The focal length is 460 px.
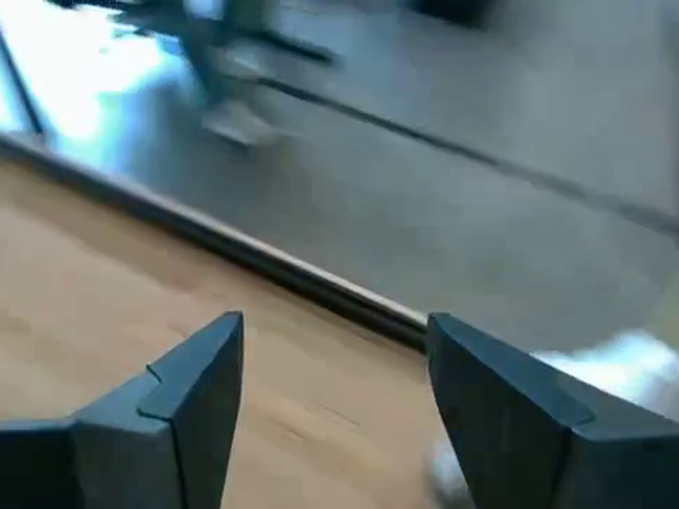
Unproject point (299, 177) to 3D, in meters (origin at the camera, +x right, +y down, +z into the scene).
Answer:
(-0.155, -0.289, 1.714)

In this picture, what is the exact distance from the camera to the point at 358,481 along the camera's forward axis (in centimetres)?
37.1

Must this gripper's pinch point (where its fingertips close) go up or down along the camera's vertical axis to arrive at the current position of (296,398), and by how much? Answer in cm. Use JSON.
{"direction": "down", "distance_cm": 10.9}

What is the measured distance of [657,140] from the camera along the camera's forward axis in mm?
2181

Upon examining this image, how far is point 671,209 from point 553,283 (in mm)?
726

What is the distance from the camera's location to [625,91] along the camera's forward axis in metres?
2.411

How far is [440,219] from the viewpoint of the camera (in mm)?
1682

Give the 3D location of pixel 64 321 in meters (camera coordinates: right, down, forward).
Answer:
(-0.261, 0.064, 0.412)

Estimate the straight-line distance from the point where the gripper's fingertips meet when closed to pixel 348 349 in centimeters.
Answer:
34.0

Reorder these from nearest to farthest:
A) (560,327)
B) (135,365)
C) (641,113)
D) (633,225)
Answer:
1. (135,365)
2. (560,327)
3. (633,225)
4. (641,113)

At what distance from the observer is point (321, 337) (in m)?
0.445

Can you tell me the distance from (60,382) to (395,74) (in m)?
2.183

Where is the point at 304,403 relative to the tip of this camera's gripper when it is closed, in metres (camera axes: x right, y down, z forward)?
(-0.033, 0.113, 0.292)

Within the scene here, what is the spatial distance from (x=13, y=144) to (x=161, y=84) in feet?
5.286

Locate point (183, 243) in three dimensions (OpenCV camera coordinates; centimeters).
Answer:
(-17.1, -1.2, 48.8)

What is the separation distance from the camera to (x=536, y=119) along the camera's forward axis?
7.114 ft

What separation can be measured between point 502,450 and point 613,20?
3.572 meters

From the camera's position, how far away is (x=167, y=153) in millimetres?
1692

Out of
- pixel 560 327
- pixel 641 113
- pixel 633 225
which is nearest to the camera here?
pixel 560 327

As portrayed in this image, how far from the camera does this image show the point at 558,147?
205.1cm

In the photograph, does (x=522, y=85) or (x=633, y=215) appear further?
(x=522, y=85)

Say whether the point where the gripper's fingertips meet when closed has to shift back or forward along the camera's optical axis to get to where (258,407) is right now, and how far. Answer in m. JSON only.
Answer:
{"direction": "forward", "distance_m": 0.284}

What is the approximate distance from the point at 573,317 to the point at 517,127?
0.975m

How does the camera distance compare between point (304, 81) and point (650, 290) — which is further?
point (304, 81)

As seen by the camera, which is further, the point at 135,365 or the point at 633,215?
the point at 633,215

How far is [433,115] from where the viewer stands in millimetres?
2084

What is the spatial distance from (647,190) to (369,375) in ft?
6.509
